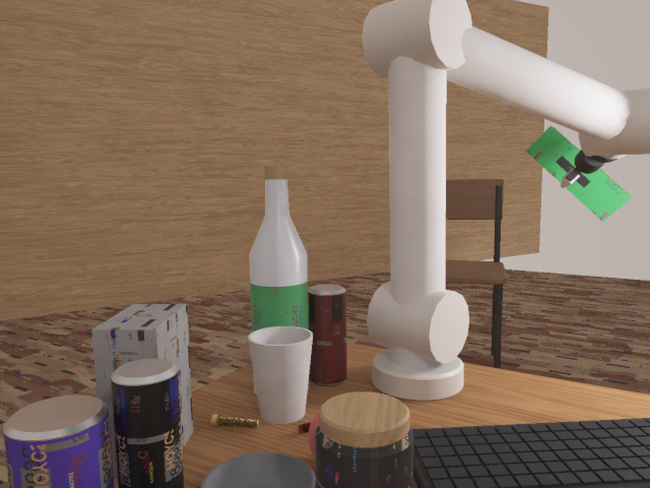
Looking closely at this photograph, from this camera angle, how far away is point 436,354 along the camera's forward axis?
26.75 inches

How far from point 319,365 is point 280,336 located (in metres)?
0.087

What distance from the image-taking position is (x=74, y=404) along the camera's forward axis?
435 mm

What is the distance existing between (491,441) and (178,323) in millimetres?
346

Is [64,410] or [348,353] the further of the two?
[348,353]

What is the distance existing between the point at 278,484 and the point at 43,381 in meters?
2.244

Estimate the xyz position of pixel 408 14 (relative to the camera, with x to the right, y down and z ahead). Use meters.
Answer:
(0.098, -0.269, 0.632)

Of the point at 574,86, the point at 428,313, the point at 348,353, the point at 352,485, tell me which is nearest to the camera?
the point at 352,485

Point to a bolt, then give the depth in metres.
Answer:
(233, 422), 0.618 metres

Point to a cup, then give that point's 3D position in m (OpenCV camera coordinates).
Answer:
[281, 371], at (-0.049, 0.146, 0.617)

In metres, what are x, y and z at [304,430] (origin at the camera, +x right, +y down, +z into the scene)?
(-0.023, 0.208, 0.601)

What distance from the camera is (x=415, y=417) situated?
64.5 centimetres

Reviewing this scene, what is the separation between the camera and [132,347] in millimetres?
506

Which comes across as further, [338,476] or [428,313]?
[428,313]

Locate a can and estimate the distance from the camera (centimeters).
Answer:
[327, 334], 72.7 centimeters

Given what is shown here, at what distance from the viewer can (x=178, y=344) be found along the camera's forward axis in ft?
1.856

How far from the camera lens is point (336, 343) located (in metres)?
0.732

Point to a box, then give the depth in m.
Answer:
(587,185), 1.062 m

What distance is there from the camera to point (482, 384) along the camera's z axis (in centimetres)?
74.0

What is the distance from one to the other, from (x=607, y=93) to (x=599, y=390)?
403mm

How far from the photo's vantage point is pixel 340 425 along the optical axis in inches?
15.78
